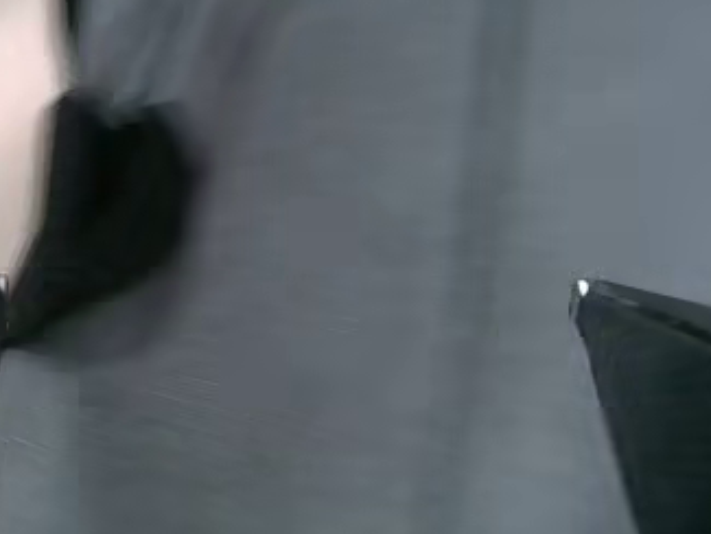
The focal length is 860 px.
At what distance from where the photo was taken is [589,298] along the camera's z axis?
106mm

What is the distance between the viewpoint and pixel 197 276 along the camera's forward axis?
164 millimetres

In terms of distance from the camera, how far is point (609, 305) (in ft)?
0.331

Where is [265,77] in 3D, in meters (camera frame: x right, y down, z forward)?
(-0.020, -0.041, 0.184)

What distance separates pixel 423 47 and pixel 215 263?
0.212 ft

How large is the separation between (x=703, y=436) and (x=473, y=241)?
8.1 centimetres

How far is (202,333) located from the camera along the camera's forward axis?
16.0cm

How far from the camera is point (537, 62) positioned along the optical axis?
178mm

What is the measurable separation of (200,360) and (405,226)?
0.149 feet

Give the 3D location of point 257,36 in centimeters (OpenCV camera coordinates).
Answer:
(-2.2, -5.1, 18.8)

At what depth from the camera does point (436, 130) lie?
0.568ft

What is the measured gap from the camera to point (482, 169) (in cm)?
16.8

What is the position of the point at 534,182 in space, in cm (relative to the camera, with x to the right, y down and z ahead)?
(3.2, -1.6, 16.5)

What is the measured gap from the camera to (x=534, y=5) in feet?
0.610

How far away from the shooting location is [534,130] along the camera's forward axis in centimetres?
17.1
